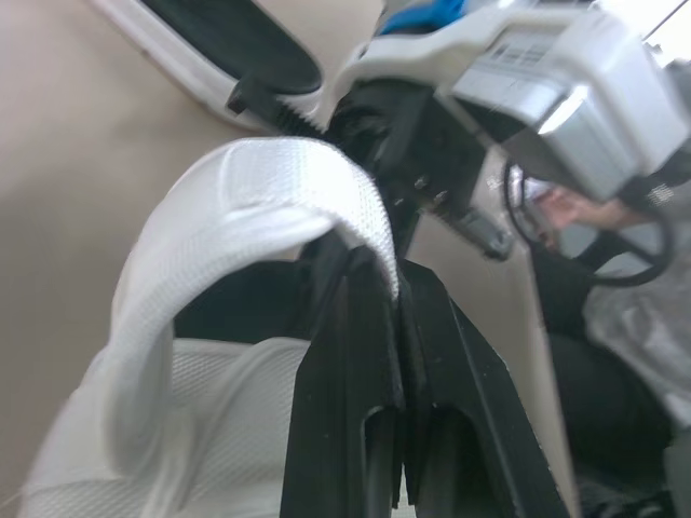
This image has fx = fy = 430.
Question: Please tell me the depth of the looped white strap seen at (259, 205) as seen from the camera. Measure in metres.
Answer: 0.067 meters

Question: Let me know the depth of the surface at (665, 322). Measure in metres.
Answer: 0.756 meters

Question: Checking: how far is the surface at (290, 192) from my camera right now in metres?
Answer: 0.068 meters

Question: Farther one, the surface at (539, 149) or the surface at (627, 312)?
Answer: the surface at (627, 312)

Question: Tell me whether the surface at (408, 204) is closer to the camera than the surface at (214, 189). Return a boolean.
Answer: false

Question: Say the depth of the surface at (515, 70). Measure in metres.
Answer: 0.099 meters

